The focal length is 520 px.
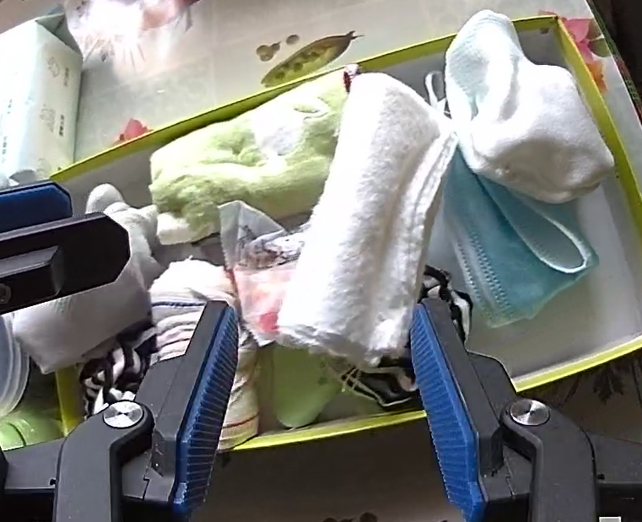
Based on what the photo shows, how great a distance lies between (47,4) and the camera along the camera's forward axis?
345 mm

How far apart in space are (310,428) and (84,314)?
11.3 cm

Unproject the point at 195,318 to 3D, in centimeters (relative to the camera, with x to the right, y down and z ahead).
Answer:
(-5.2, 2.5, 21.0)

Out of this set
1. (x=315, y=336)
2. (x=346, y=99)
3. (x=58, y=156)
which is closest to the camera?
(x=315, y=336)

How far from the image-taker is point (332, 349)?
6.51 inches

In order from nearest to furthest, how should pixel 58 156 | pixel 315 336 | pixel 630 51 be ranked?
pixel 315 336, pixel 58 156, pixel 630 51

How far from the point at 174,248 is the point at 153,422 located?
0.17m

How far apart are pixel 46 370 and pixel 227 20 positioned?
227 millimetres

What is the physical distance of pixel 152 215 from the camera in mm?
243

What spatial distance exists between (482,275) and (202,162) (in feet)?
0.43

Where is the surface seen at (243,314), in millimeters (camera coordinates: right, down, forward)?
(-32, 23, 214)

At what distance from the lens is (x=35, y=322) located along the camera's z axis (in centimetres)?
21.5

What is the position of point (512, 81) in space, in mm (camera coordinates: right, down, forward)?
(75, -67, 182)

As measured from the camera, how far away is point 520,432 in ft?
0.26

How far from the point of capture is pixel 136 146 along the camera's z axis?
0.835 ft

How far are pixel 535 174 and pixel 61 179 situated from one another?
0.24 metres

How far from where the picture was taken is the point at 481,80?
0.19 meters

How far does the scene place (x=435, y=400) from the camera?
0.10 metres

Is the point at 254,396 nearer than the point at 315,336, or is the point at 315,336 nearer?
the point at 315,336

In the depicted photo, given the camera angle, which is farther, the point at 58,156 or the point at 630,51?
the point at 630,51

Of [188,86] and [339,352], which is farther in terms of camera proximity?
[188,86]

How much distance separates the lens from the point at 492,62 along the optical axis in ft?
0.62

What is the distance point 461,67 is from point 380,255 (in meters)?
0.09
